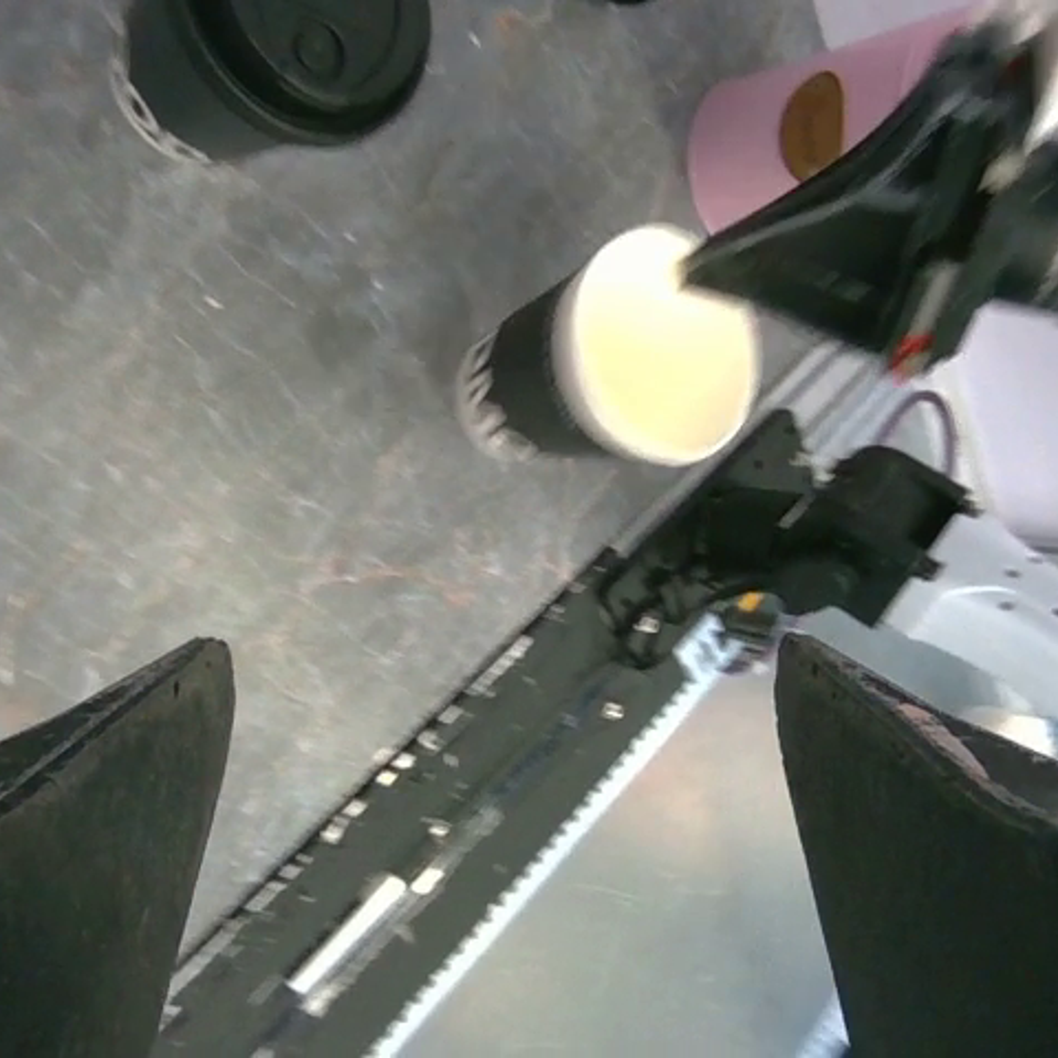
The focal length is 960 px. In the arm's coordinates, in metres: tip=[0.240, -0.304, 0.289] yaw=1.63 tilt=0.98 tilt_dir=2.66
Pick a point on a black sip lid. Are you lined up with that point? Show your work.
Black sip lid: pixel (252, 76)
Spot straight below the gripper: (65, 534)
Offset right in the picture ≈ 0.031 m
Offset up in the picture ≈ 0.143 m
Picture right, in the arm's axes = (cos(yaw), sin(yaw)) = (cos(1.63), sin(1.63)) = (-0.059, 0.998)
Picture up, in the arm's axes = (-sin(yaw), cos(yaw)) = (-0.998, -0.059)
Move = offset right × picture right + offset up × picture up = 0.031 × (-0.059, 0.998) + 0.143 × (-0.998, -0.059) = (-0.145, 0.023) m
New position = tip + move = (0.240, -0.304) + (-0.145, 0.023) = (0.095, -0.281) m
Length of the move = √((-0.145)² + 0.023²) = 0.147 m
Lined up (within 0.02 m)? 0.147 ≥ 0.02, so no
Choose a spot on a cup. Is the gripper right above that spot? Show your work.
Cup: pixel (616, 373)
Spot straight below the gripper: (65, 534)
Offset right in the picture ≈ 0.157 m
Offset up in the picture ≈ 0.060 m
Picture right, in the arm's axes = (cos(yaw), sin(yaw)) = (cos(1.63), sin(1.63)) = (-0.059, 0.998)
Picture up, in the arm's axes = (-sin(yaw), cos(yaw)) = (-0.998, -0.059)
Move = offset right × picture right + offset up × picture up = 0.157 × (-0.059, 0.998) + 0.060 × (-0.998, -0.059) = (-0.069, 0.153) m
New position = tip + move = (0.240, -0.304) + (-0.069, 0.153) = (0.171, -0.151) m
Length of the move = √((-0.069)² + 0.153²) = 0.168 m
Lined up (within 0.02 m)? 0.168 ≥ 0.02, so no
